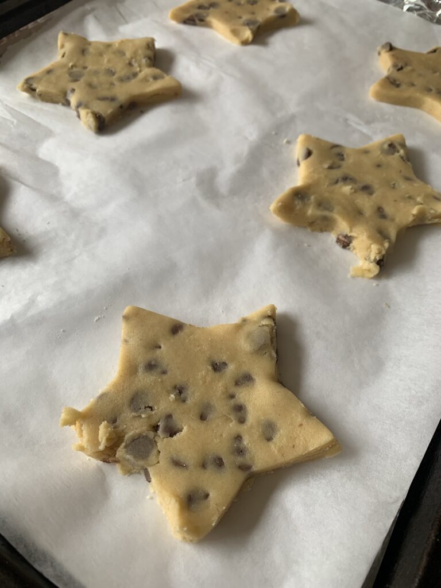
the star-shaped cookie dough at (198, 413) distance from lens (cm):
27.8
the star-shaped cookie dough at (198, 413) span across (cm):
8.7
